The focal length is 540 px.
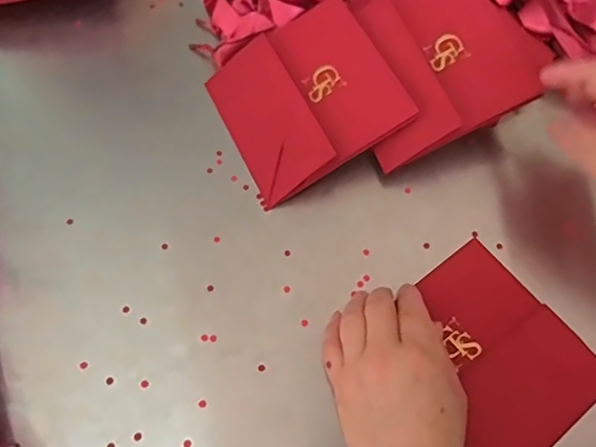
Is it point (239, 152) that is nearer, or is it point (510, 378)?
point (510, 378)

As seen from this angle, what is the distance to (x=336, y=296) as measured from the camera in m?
0.400

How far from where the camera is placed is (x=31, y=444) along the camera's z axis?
1.213 ft

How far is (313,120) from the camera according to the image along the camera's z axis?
16.94 inches

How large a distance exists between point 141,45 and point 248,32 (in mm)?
102

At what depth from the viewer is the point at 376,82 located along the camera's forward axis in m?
0.433

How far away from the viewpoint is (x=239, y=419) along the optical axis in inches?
14.42

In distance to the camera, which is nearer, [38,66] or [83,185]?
[83,185]

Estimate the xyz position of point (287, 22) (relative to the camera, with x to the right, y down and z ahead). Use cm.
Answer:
(-0.9, -17.8, 48.4)

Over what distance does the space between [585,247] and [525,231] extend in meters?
0.058

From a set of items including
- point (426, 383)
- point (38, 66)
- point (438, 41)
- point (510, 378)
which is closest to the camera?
point (426, 383)

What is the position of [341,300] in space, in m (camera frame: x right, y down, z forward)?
(0.033, 0.057, 0.398)

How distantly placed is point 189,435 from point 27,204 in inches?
9.14

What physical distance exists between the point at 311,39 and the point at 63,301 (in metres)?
0.287

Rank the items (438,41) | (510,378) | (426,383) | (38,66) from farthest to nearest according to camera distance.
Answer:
(38,66) → (438,41) → (510,378) → (426,383)

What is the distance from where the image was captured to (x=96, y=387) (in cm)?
38.1

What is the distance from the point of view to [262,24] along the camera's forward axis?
494 mm

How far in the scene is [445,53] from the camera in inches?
17.24

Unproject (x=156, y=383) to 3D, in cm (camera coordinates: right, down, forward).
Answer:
(-9.7, 11.1, 38.0)

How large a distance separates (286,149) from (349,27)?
119 mm

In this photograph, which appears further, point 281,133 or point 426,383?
point 281,133

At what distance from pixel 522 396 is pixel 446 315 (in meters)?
0.075

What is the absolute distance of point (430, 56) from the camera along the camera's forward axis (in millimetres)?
440
